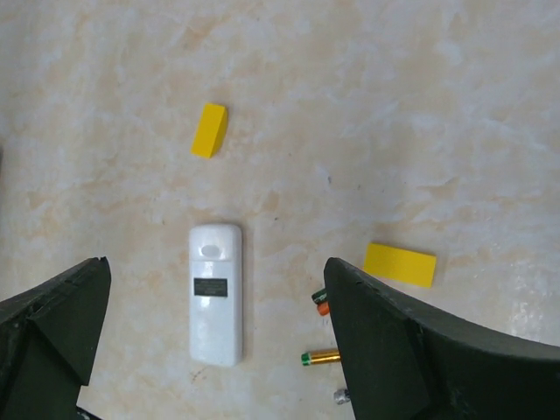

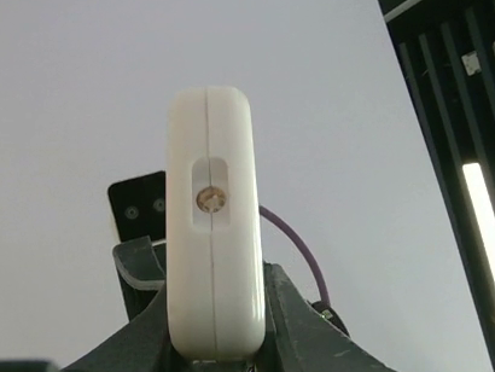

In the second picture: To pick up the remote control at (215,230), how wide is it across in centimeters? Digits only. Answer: 1.6
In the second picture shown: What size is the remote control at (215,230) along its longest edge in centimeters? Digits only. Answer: 5.0
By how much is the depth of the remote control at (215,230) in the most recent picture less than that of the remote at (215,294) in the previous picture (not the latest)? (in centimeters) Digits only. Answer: 26.8
